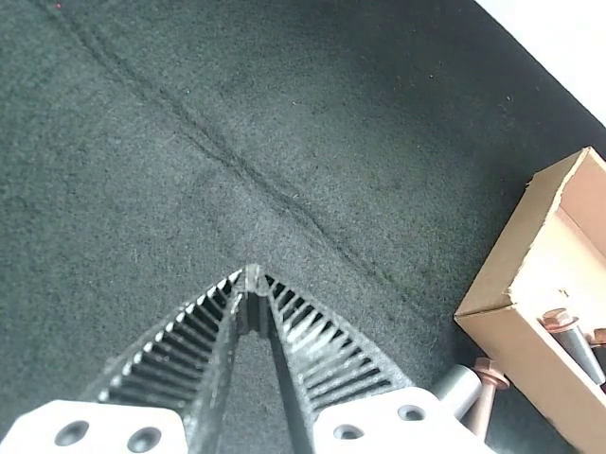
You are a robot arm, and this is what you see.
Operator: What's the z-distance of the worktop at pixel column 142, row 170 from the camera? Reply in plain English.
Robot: Looks like 7.8 inches.
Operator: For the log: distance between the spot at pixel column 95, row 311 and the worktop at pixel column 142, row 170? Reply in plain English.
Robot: About 2.6 inches apart.
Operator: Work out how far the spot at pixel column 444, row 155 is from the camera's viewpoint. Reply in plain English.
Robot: About 11.7 inches.
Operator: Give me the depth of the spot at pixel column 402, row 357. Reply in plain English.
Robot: Depth: 8.4 inches.
